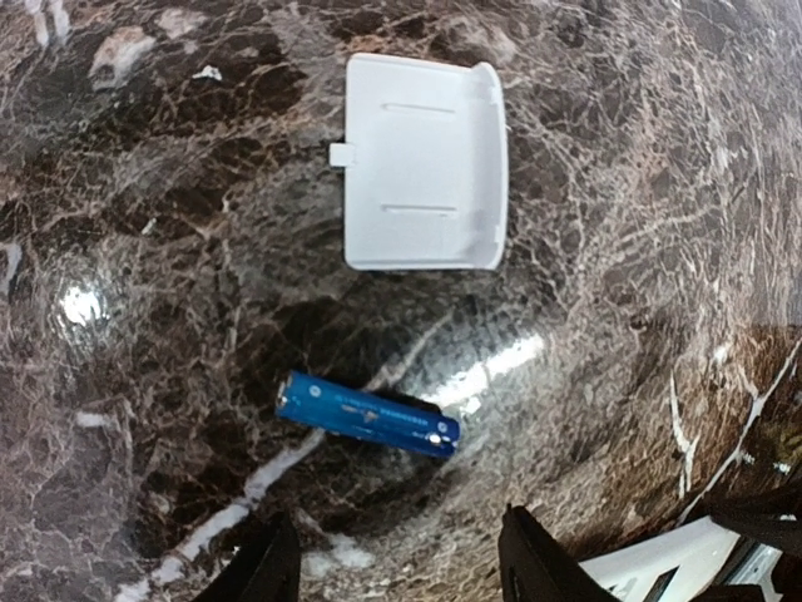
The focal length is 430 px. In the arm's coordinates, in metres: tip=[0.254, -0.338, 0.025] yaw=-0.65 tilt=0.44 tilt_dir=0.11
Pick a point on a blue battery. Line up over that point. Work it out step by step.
Blue battery: at (316, 401)
Spot straight below the gripper: (385, 505)
Offset right in the picture ≈ -0.017 m
Offset up in the picture ≈ 0.035 m
Picture right, in the arm's axes = (cos(yaw), sin(yaw)) = (cos(-0.65), sin(-0.65)) = (0.796, -0.605)
Picture up, in the arm's axes = (-sin(yaw), cos(yaw)) = (0.605, 0.796)
Move = offset right * picture right + offset up * picture up = -0.017 * (0.796, -0.605) + 0.035 * (0.605, 0.796) = (0.008, 0.038) m
Target = tip + move = (0.254, -0.338) + (0.008, 0.038) = (0.262, -0.300) m
Length of the move = sqrt(0.008^2 + 0.038^2) = 0.039 m
Already lined up (within 0.02 m)? 0.039 >= 0.02, so no
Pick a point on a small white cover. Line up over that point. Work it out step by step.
Small white cover: at (421, 156)
Spot straight below the gripper: (385, 505)
Offset right in the picture ≈ 0.009 m
Offset up in the picture ≈ 0.086 m
Picture right, in the arm's axes = (cos(yaw), sin(yaw)) = (cos(-0.65), sin(-0.65)) = (0.796, -0.605)
Picture up, in the arm's axes = (-sin(yaw), cos(yaw)) = (0.605, 0.796)
Move = offset right * picture right + offset up * picture up = 0.009 * (0.796, -0.605) + 0.086 * (0.605, 0.796) = (0.059, 0.063) m
Target = tip + move = (0.254, -0.338) + (0.059, 0.063) = (0.313, -0.275) m
Length of the move = sqrt(0.059^2 + 0.063^2) = 0.086 m
Already lined up (within 0.02 m)? 0.086 >= 0.02, so no
